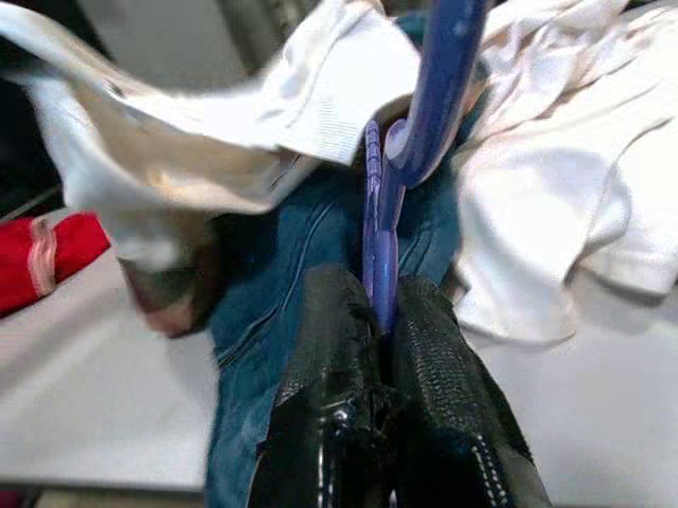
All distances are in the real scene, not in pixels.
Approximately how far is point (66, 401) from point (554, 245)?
12.39 inches

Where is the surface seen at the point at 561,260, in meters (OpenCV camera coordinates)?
(0.095, 0.004, 0.184)

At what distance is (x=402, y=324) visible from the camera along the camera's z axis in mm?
76

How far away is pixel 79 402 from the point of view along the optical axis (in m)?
0.28

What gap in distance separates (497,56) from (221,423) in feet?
0.91

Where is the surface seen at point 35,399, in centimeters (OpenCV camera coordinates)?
(-21.7, 10.5, 30.3)

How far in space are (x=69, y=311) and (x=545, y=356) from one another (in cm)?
42.3

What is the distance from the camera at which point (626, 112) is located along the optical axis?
217mm

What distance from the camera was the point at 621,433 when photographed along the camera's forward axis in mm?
146

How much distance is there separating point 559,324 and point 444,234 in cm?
6.3

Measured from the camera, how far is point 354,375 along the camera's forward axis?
0.06 meters

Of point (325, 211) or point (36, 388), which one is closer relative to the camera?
point (325, 211)

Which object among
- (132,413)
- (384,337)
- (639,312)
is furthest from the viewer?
(132,413)

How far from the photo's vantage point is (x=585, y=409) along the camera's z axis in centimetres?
15.7

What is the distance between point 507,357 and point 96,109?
0.22m

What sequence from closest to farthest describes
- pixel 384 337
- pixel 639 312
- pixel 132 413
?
pixel 384 337, pixel 639 312, pixel 132 413

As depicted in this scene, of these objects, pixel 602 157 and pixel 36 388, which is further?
pixel 36 388

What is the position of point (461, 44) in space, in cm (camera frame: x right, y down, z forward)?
(1.4, -2.4, 4.9)

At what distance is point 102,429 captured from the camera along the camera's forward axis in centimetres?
25.2

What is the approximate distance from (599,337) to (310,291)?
15.0cm

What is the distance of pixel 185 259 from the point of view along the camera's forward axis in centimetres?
27.3

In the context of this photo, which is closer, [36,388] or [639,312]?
[639,312]

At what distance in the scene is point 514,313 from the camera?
19.2cm
